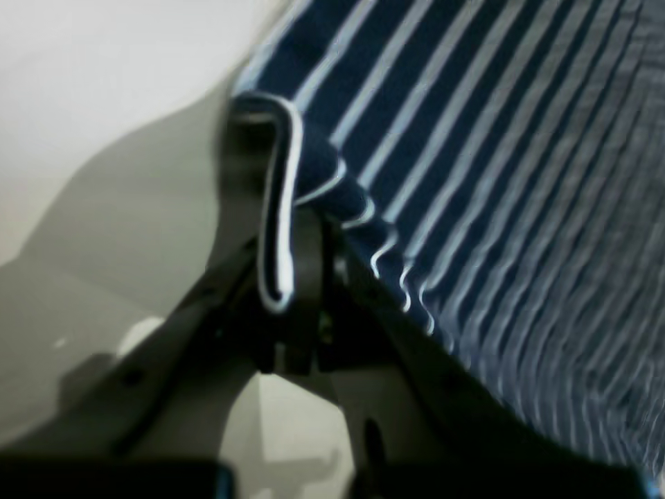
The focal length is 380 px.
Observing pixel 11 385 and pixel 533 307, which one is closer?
pixel 11 385

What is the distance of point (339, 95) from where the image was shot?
0.180 meters

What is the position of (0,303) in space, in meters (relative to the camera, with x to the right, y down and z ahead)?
(-0.120, 0.020, 0.125)

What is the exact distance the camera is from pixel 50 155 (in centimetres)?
13.1

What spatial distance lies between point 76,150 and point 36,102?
0.066 feet

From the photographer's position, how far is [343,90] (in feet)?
0.594

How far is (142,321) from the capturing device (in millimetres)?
153

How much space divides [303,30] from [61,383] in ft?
0.601

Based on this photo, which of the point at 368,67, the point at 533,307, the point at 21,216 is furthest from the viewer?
the point at 533,307

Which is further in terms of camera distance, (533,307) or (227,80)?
(533,307)

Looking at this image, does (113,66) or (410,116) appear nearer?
(113,66)

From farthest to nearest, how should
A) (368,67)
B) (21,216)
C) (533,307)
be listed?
(533,307)
(368,67)
(21,216)

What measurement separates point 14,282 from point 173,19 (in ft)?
0.396

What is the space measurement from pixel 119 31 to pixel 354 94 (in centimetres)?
10.4

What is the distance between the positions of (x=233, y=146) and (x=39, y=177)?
0.254 feet

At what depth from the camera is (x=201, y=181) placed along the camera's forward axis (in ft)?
0.539

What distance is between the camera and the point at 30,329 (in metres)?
0.131

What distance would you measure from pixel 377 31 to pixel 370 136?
0.051 meters

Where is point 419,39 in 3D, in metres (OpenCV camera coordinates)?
(0.045, -0.111, 0.205)

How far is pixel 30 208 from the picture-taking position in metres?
0.129

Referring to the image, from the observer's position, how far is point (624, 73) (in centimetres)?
34.9

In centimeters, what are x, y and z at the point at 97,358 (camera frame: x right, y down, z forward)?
(-9.6, 4.4, 14.5)

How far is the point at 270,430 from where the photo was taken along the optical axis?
0.642 ft
